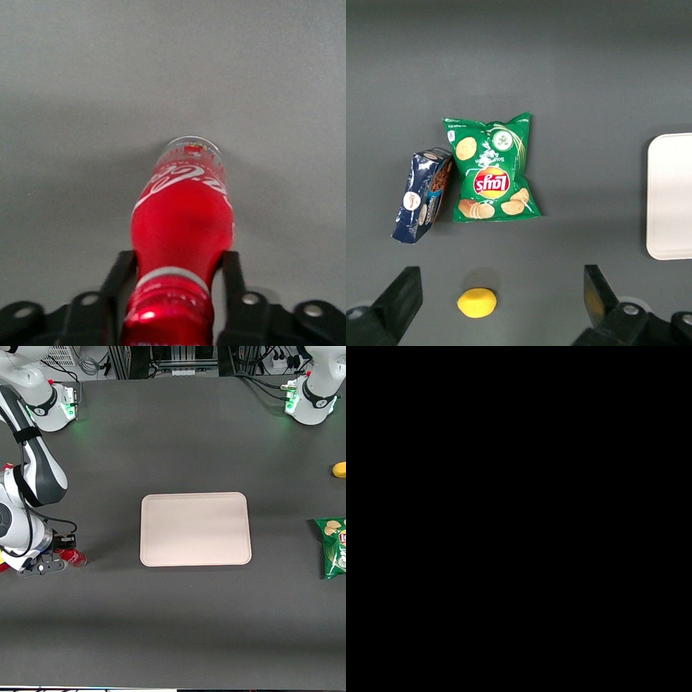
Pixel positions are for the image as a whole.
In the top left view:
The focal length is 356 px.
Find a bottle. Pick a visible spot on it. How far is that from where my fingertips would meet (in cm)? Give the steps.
Where the fingertips would meet: at (174, 270), depth ≈ 15.5 cm
Bottle: at (181, 245), depth ≈ 13.8 cm
Ahead = object depth - fingertip depth = 13.8 - 15.5 = -1.7 cm
Right of the fingertips ≈ 0.4 cm
Down from the fingertips ≈ -1.6 cm
Total distance = sqrt(ahead^2 + right^2 + down^2) = sqrt((-1.7)^2 + 0.4^2 + (-1.6)^2) = 2.4 cm
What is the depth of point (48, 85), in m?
0.269
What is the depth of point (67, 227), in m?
0.296
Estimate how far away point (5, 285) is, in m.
0.309
